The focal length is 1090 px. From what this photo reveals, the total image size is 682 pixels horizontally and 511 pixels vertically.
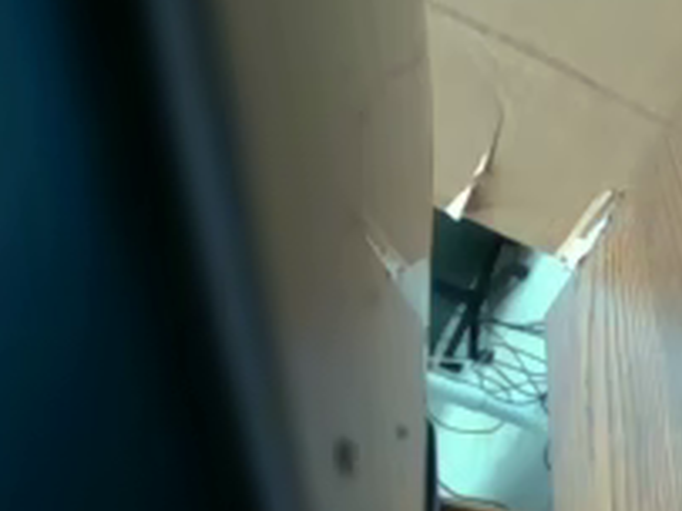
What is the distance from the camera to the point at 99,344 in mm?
45

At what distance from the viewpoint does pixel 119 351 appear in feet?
0.148

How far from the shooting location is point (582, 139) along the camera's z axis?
0.826 meters

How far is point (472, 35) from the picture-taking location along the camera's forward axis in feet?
2.617

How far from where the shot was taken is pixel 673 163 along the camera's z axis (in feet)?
2.478

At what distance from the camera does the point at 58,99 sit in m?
0.042

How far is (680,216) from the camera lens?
70.5 centimetres

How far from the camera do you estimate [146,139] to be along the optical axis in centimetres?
4.3
